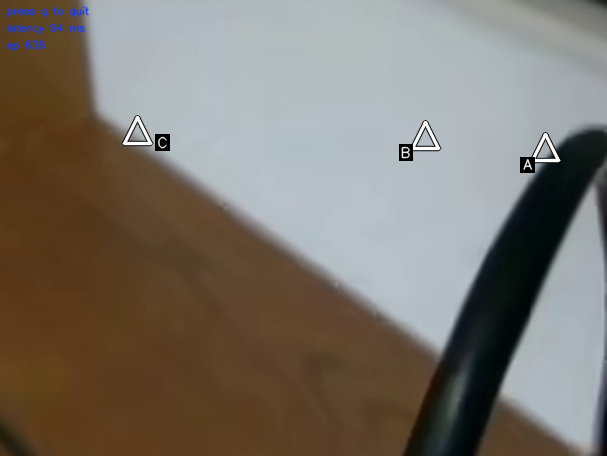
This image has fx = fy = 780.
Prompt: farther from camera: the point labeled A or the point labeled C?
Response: The point labeled C

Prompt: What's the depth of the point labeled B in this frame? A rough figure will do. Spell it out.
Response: Sixty-nine centimetres

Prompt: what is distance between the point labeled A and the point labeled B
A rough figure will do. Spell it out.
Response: Twelve centimetres

